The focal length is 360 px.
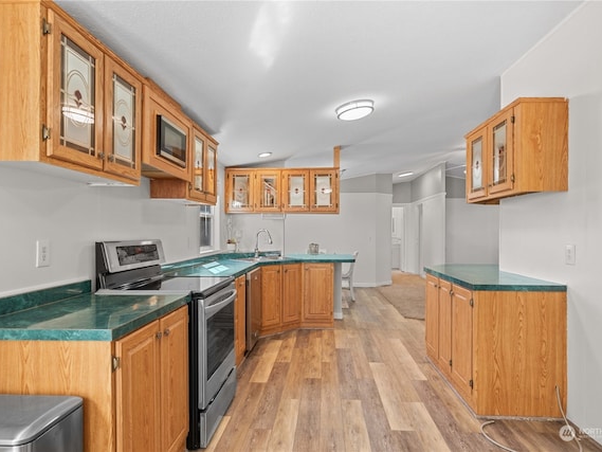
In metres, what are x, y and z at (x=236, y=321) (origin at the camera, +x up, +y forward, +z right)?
(-0.84, 3.15, -0.57)

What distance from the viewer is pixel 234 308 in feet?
9.53

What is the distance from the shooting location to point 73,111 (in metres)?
1.51

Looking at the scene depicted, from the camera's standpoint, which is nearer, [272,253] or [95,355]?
[95,355]

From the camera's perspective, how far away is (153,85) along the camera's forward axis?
2347 mm

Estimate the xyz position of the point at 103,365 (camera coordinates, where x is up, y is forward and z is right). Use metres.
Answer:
(-0.52, 1.31, -0.73)

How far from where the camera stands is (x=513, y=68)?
3.02 meters

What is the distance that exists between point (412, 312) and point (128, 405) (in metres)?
4.75

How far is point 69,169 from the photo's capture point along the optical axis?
1577mm

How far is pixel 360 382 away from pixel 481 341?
106cm

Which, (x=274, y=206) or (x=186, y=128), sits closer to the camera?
(x=186, y=128)

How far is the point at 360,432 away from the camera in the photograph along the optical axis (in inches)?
87.9

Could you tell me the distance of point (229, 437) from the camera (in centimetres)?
217

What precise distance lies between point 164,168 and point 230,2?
1098mm

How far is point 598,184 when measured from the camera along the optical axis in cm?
212

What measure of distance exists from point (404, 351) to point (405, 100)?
8.42 feet

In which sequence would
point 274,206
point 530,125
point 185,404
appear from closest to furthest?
point 185,404 < point 530,125 < point 274,206

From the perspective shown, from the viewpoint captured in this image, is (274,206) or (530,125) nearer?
(530,125)

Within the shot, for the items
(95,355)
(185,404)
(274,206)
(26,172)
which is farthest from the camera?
(274,206)

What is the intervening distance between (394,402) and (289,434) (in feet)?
2.83

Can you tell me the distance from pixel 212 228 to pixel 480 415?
11.7 feet

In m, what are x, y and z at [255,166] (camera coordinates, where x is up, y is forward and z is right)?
(0.94, 5.67, -0.73)

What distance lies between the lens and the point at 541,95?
8.87ft
